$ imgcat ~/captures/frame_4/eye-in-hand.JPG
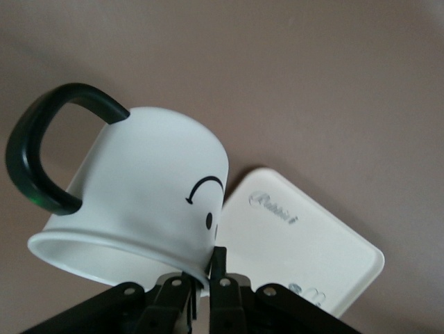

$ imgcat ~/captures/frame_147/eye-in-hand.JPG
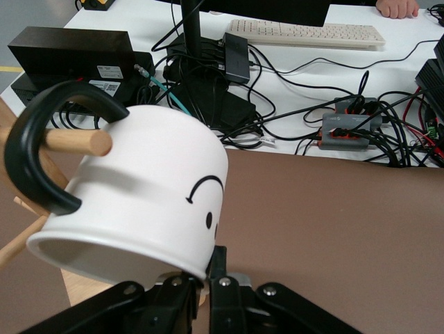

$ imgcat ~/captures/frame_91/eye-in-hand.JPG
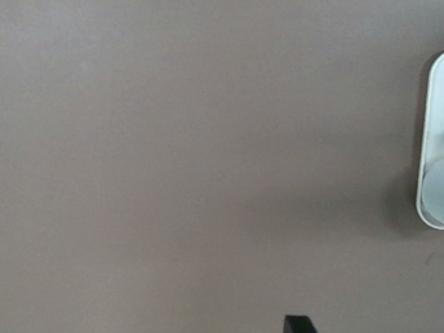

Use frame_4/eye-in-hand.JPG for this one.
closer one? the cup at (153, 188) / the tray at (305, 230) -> The cup
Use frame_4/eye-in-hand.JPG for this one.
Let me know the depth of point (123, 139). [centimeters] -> 12.4 centimetres
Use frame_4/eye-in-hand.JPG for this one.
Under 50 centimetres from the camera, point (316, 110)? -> Yep
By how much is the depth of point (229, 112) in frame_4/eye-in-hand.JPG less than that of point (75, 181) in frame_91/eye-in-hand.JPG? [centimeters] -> 25.5 centimetres
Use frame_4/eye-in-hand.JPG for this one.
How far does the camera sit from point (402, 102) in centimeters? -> 39.6 centimetres
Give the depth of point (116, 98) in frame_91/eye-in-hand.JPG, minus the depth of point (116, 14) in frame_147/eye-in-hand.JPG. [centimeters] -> -27.8 centimetres
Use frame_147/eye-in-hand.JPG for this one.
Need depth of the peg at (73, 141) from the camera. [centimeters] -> 9.7 centimetres
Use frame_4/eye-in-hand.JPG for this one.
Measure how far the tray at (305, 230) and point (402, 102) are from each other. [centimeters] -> 24.2 centimetres
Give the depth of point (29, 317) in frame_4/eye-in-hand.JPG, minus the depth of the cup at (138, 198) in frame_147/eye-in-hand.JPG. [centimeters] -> 29.5 centimetres
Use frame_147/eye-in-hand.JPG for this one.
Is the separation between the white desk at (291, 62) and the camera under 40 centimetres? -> Nope
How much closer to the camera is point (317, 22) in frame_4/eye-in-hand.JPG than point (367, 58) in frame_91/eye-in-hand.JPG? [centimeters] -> 26.7 centimetres
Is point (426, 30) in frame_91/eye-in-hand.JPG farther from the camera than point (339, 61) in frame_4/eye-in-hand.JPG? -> Yep
